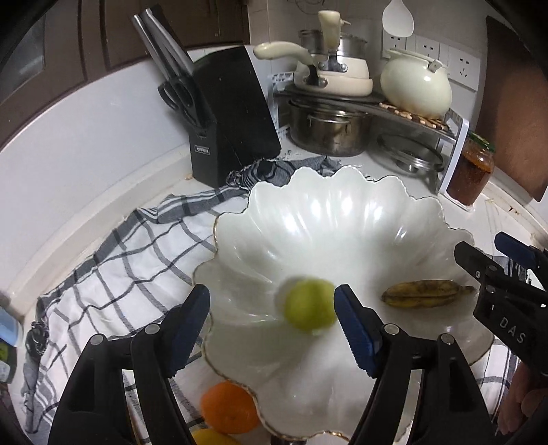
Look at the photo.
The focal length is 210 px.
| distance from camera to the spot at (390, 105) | 30.7 cm |
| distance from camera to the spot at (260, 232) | 22.6 cm |
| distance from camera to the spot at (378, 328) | 7.3 cm |
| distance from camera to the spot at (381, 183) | 23.9 cm |
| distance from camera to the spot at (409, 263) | 21.3 cm |
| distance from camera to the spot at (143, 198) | 32.9 cm |
